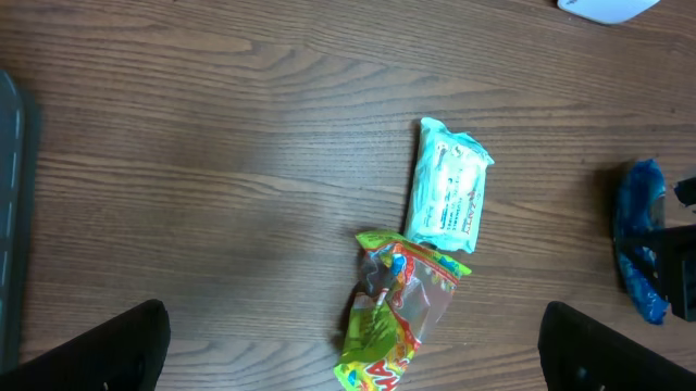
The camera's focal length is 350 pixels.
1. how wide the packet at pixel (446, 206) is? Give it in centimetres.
approximately 6.9 centimeters
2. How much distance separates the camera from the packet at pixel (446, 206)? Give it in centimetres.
approximately 33.9 centimeters
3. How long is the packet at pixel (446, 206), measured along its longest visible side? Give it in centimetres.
approximately 11.3 centimeters
